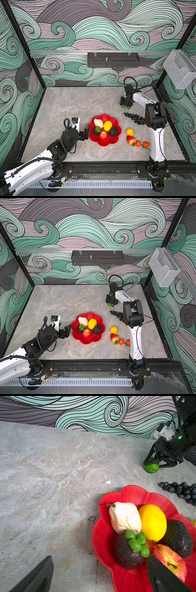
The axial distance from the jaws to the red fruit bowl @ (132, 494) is 20.6 cm.
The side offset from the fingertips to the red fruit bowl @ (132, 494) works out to 9.0 cm to the right.
